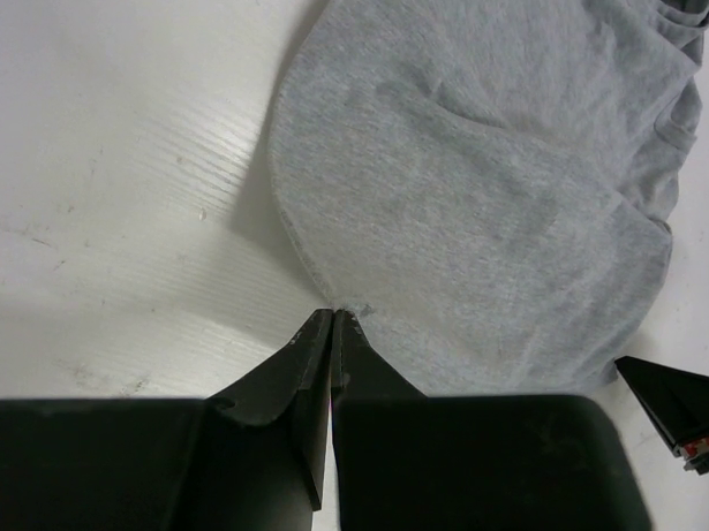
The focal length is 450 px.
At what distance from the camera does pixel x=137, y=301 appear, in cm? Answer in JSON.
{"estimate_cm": 19.0}
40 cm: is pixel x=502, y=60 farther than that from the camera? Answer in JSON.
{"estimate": false}
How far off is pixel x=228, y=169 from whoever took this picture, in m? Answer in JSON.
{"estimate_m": 0.203}
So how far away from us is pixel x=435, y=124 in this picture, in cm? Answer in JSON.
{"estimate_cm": 25.4}
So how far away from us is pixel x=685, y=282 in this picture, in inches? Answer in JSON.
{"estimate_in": 18.7}
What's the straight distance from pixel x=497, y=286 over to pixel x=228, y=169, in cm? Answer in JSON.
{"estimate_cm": 19.6}
